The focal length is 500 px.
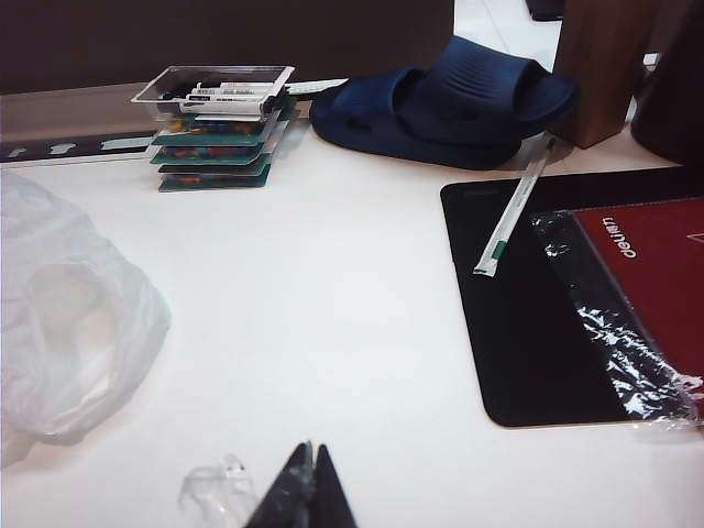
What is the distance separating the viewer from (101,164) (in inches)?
26.02

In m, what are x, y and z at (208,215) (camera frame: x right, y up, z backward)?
(-0.167, 0.053, -0.557)

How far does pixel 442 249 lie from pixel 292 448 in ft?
0.76

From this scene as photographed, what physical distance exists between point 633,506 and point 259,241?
381 mm

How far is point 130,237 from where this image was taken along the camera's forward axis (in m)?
0.54

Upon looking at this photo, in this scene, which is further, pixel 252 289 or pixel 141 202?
pixel 141 202

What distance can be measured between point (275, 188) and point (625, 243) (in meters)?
0.37

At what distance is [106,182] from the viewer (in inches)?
24.68

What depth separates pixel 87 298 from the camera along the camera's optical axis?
0.47 m

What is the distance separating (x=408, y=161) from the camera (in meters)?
0.60

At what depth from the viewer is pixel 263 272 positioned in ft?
1.57

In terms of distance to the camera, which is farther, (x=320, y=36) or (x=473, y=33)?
(x=473, y=33)

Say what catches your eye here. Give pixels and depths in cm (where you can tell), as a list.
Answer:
- clear plastic scrap [221, 488]
- black mat [539, 331]: 39.4 cm
- red notebook [649, 276]: 42.1 cm

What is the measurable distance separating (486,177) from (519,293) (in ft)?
0.59

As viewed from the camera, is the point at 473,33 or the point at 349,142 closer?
the point at 349,142

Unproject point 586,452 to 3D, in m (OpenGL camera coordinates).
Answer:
(0.148, -0.123, -0.325)

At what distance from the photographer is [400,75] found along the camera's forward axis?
592 millimetres

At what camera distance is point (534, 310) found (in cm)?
41.0
